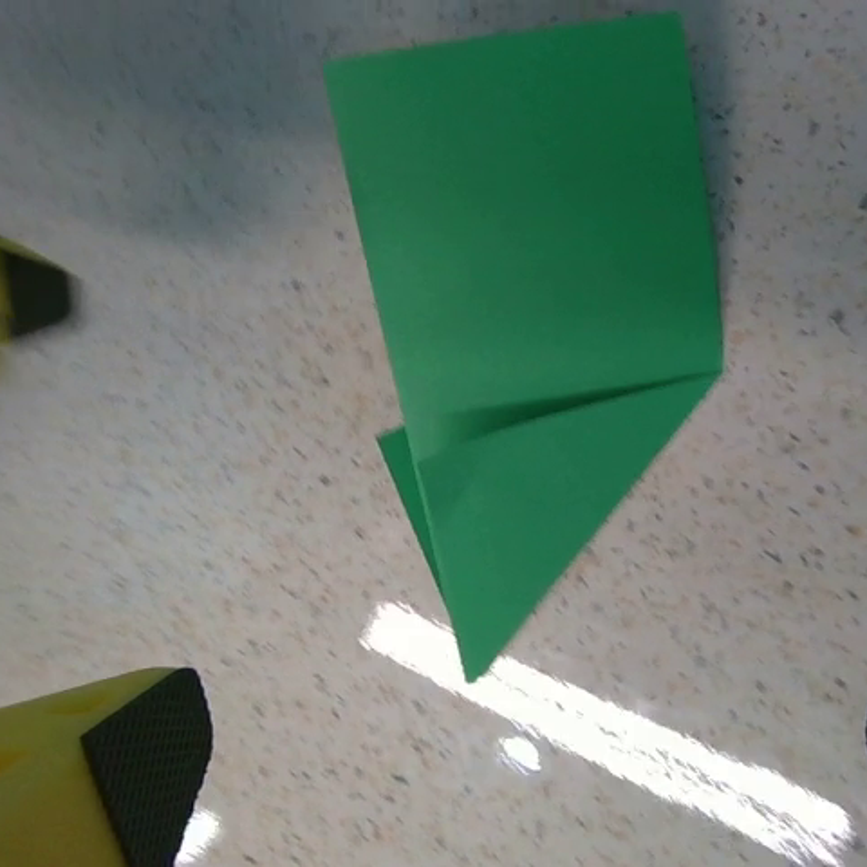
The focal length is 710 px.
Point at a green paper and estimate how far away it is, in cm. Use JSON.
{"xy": [522, 167], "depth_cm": 18.7}
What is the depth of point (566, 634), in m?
0.226
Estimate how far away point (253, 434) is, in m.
0.278
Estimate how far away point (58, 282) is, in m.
0.198
